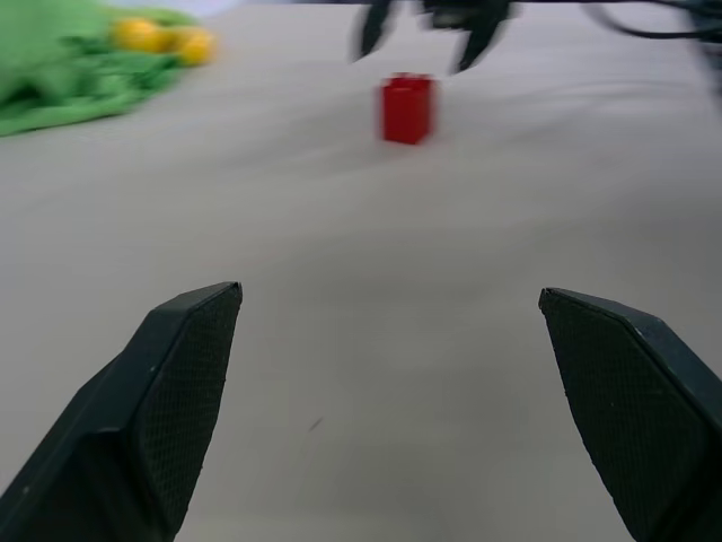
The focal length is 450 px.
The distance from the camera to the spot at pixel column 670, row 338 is 7.0 centimeters.
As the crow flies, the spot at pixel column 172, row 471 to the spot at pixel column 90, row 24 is 52.3 centimeters.
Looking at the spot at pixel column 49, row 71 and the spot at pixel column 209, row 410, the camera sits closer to the spot at pixel column 209, row 410.
